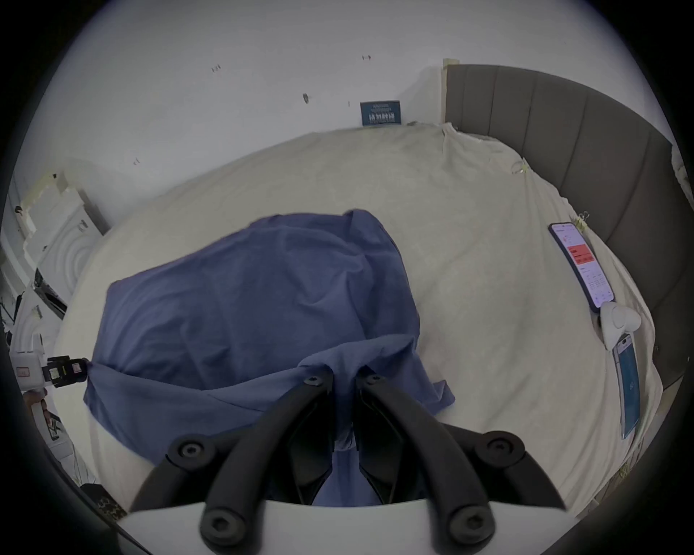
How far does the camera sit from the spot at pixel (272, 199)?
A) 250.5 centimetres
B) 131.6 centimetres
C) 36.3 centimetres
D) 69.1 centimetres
C
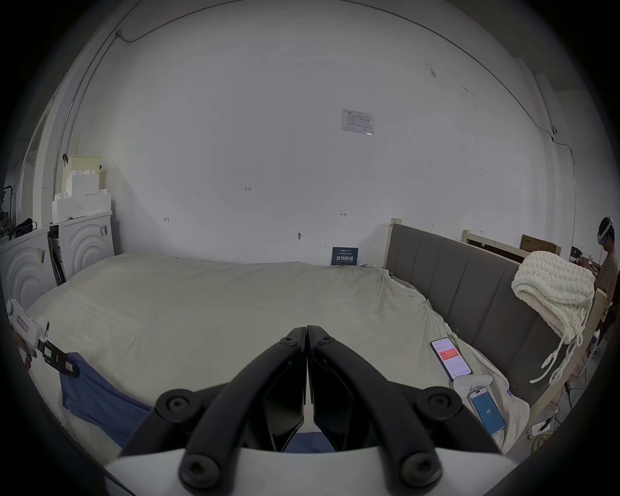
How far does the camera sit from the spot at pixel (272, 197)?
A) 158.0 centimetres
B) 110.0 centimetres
B
